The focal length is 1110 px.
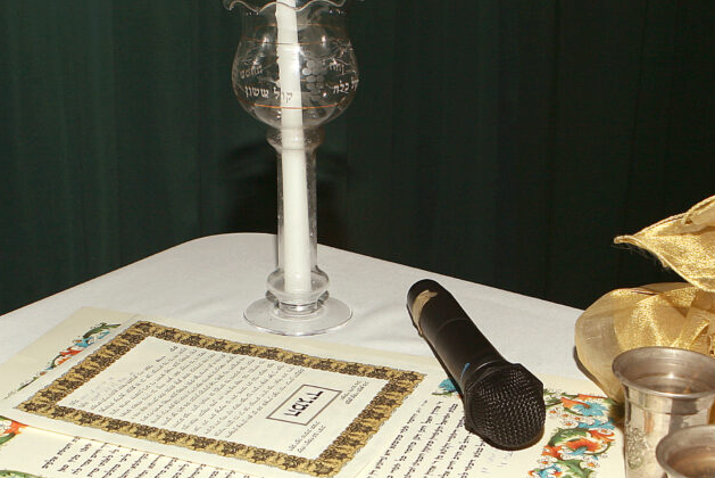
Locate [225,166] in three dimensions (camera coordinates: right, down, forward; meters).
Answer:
(-0.23, -0.13, 1.94)

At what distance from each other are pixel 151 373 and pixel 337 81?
313 millimetres

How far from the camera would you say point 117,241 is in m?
1.79

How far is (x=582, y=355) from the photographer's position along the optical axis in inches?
35.2

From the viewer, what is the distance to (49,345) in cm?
96

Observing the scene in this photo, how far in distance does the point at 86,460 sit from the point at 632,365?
379 millimetres

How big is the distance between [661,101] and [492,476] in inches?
90.7

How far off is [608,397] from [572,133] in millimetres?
1869

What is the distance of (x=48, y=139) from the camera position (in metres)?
1.65

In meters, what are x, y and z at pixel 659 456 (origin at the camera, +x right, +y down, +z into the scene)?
(0.17, 0.12, 0.62)

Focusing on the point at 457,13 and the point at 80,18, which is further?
the point at 457,13

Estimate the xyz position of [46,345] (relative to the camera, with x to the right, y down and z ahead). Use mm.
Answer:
(-272, 93, 956)

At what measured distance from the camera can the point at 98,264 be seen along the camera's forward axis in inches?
69.5

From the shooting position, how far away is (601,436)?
811mm

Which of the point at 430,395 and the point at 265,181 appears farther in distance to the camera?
the point at 265,181

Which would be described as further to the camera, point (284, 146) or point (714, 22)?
point (714, 22)

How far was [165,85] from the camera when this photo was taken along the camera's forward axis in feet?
5.94

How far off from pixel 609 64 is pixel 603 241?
443mm

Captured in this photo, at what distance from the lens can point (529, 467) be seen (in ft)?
2.51

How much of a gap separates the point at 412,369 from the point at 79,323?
0.31m

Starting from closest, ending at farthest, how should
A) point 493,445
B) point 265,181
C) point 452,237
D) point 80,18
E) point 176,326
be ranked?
point 493,445 < point 176,326 < point 80,18 < point 265,181 < point 452,237

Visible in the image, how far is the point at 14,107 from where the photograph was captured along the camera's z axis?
160 centimetres

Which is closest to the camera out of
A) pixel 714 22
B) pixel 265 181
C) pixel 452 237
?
pixel 265 181
